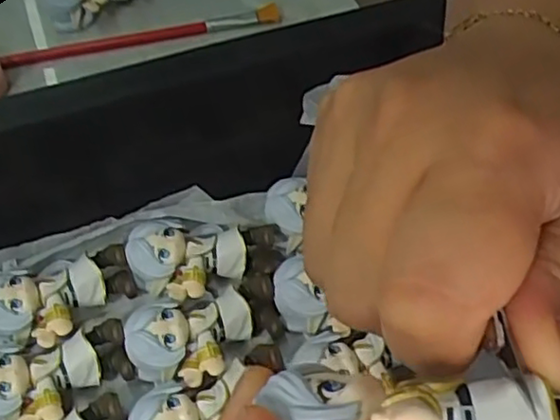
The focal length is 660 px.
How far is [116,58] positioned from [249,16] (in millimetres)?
83

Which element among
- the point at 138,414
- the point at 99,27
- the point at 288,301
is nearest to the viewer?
the point at 138,414

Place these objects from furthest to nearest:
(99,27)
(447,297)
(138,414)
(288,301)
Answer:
(99,27) → (288,301) → (138,414) → (447,297)

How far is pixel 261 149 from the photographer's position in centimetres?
28.1

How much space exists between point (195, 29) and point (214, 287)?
0.561 feet

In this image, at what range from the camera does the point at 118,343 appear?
259 millimetres

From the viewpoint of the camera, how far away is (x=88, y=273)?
0.268 meters

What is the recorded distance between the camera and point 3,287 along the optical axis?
25.6 cm

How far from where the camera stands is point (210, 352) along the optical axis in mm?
252

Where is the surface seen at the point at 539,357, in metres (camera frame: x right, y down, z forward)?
(0.043, 0.025, 0.111)

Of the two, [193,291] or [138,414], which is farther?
[193,291]

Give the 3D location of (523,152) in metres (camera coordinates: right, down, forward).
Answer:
(0.043, -0.010, 0.119)

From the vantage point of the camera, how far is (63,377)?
0.249 meters

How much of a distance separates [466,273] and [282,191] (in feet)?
0.585

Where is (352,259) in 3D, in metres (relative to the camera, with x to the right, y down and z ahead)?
(0.015, 0.010, 0.134)

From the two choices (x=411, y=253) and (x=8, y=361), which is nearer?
(x=411, y=253)

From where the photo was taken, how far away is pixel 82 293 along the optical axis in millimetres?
268

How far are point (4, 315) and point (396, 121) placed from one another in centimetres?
18.9

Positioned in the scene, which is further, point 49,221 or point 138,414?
point 49,221

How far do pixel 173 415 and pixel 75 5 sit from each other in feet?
0.828

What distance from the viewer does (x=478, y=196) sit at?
0.377ft

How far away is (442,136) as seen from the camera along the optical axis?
0.125 meters
